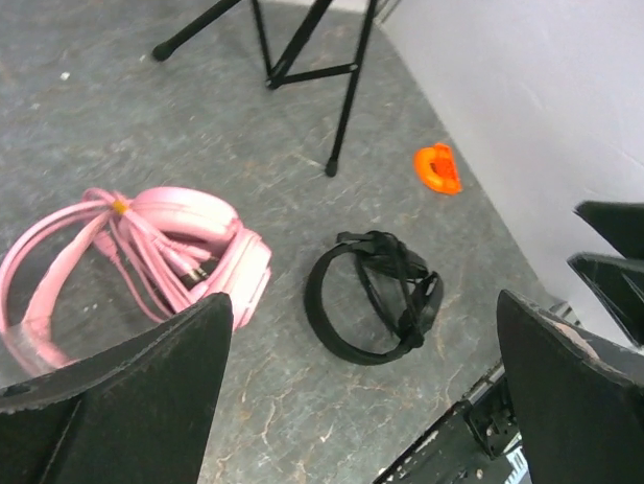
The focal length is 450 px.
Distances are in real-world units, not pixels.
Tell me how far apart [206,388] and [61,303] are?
14.02 inches

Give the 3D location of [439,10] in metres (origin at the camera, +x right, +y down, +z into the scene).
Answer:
(0.237, -0.462, 0.879)

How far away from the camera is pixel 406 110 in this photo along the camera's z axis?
0.850 m

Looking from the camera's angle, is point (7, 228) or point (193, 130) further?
point (193, 130)

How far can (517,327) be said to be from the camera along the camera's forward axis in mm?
127

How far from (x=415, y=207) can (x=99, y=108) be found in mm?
461

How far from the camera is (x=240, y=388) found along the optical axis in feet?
1.534

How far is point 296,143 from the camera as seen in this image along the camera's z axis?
0.659m

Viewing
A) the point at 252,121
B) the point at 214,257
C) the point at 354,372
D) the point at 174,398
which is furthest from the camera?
the point at 252,121

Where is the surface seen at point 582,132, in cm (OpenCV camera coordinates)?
(45.3, -19.1, 73.7)

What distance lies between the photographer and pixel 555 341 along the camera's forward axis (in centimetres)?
10.0

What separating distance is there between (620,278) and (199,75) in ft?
1.815

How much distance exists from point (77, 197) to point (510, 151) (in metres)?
0.722

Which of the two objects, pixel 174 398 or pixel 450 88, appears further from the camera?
pixel 450 88

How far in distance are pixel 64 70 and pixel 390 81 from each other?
0.551m

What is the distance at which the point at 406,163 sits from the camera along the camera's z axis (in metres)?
0.773

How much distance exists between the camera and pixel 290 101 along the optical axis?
2.268 ft

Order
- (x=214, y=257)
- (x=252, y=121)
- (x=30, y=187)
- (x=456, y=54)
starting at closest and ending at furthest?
(x=214, y=257) → (x=30, y=187) → (x=252, y=121) → (x=456, y=54)

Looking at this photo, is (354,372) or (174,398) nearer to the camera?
(174,398)

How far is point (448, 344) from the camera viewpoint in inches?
25.03

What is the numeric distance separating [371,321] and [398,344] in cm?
4.9

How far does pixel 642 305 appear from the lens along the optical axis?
296 mm

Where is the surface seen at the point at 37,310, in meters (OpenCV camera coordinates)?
(-0.222, 0.054, 0.377)
